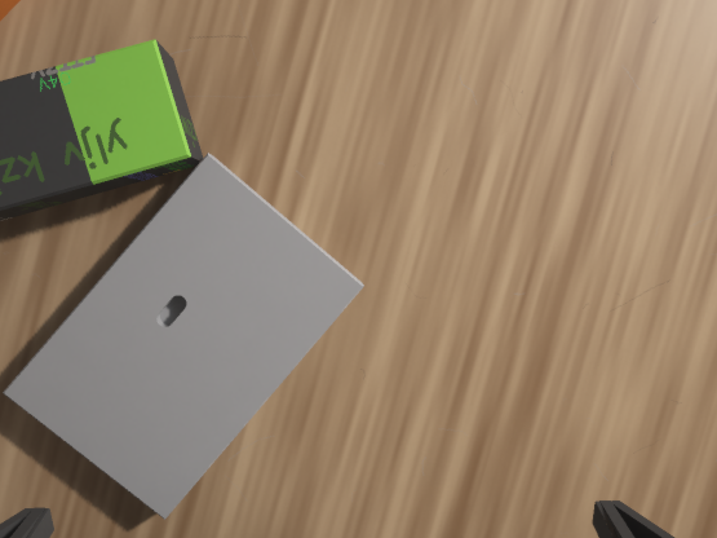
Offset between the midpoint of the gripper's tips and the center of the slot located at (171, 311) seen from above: 5.1 cm
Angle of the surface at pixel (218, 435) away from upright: 90°
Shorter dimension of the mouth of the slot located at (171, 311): 0.5 cm
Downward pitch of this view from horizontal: 83°
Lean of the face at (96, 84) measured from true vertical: 90°
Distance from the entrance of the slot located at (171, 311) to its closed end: 0.5 cm
